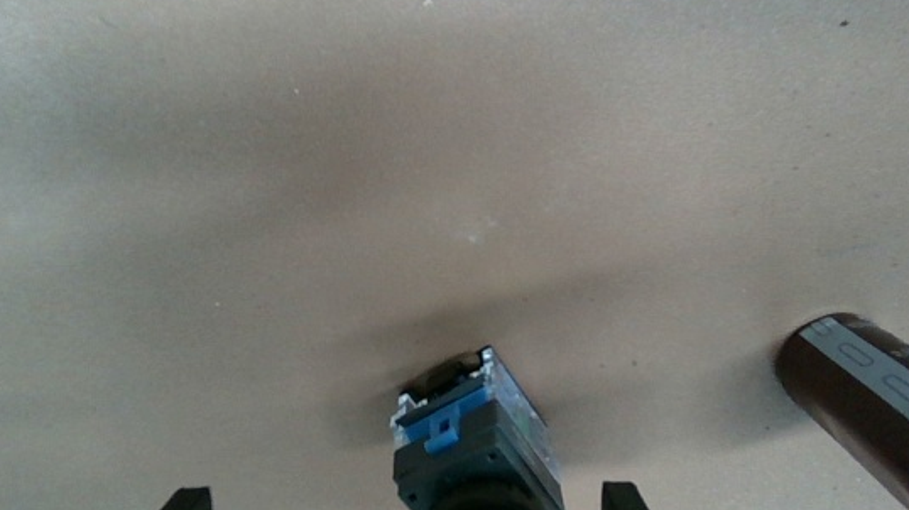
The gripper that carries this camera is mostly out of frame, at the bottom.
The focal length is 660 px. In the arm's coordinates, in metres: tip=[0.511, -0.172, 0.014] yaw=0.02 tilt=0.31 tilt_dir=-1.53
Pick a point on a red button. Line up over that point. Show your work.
Red button: at (482, 490)
Where the gripper would land: (415, 440)
Gap right in the picture ≈ 0.017 m
Gap up in the picture ≈ 0.021 m, after correcting for the viewing angle (in raw pixels, the point is below the landing spot)
Picture right, in the arm's axes = (cos(yaw), sin(yaw)) = (cos(0.02), sin(0.02)) = (1.000, 0.020)
Picture up, in the arm's axes = (-sin(yaw), cos(yaw)) = (-0.020, 1.000)
Move = gap right * picture right + gap up * picture up = 0.017 * (1.000, 0.020) + 0.021 * (-0.020, 1.000) = (0.017, 0.021) m
New position = tip + move = (0.511, -0.172) + (0.017, 0.021) = (0.528, -0.151) m
Length of the move = sqrt(0.017^2 + 0.021^2) = 0.027 m
Already lined up (within 0.02 m)? 0.027 >= 0.02, so no
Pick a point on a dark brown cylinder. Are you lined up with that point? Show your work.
Dark brown cylinder: at (898, 411)
Where the gripper would land: (415, 440)
Gap right in the picture ≈ 0.107 m
Gap up in the picture ≈ 0.034 m
Picture right, in the arm's axes = (cos(yaw), sin(yaw)) = (cos(0.02), sin(0.02)) = (1.000, 0.020)
Picture up, in the arm's axes = (-sin(yaw), cos(yaw)) = (-0.020, 1.000)
Move = gap right * picture right + gap up * picture up = 0.107 * (1.000, 0.020) + 0.034 * (-0.020, 1.000) = (0.106, 0.036) m
New position = tip + move = (0.511, -0.172) + (0.106, 0.036) = (0.617, -0.136) m
Length of the move = sqrt(0.106^2 + 0.036^2) = 0.112 m
Lined up (within 0.02 m)? 0.112 >= 0.02, so no
